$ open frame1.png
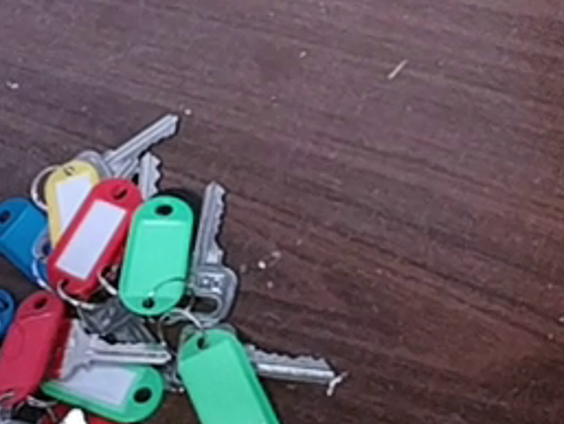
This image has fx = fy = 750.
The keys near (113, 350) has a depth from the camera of 244 mm.
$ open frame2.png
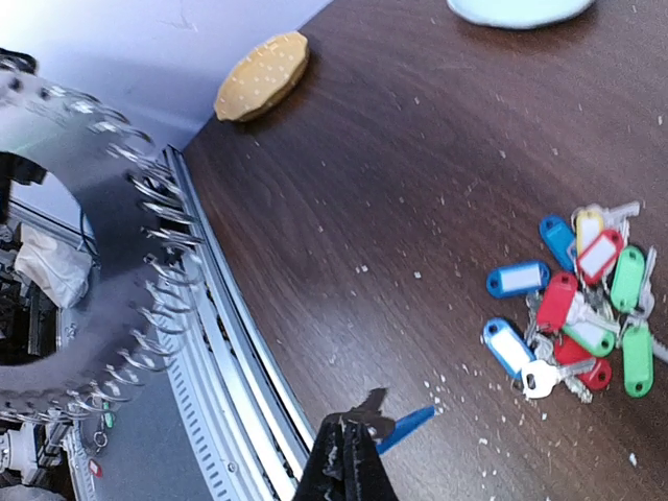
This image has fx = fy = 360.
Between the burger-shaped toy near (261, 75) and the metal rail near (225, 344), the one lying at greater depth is the burger-shaped toy.
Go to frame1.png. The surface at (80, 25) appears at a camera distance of 327 mm.
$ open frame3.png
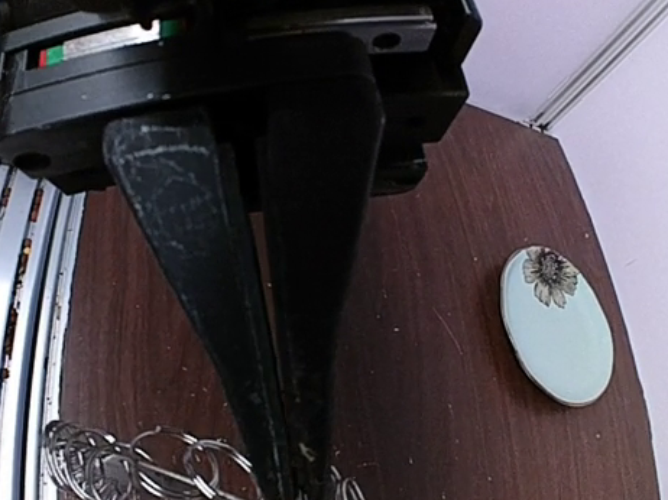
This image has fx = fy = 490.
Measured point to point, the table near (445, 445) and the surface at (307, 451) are 371 mm apart.
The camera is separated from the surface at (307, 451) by 86 mm.
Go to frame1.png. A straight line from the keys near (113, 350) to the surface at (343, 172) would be 101 mm long.
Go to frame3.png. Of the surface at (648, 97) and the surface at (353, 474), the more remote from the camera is the surface at (648, 97).
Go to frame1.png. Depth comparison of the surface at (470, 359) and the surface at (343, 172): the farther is the surface at (343, 172).
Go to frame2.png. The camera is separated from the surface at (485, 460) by 203 mm.
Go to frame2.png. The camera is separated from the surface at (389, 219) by 319 mm.
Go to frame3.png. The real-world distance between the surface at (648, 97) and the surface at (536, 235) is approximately 308 mm.
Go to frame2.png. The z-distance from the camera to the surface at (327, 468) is 68 mm.
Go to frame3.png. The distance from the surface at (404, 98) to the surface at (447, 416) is 383 mm.
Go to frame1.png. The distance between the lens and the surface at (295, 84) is 288 mm.
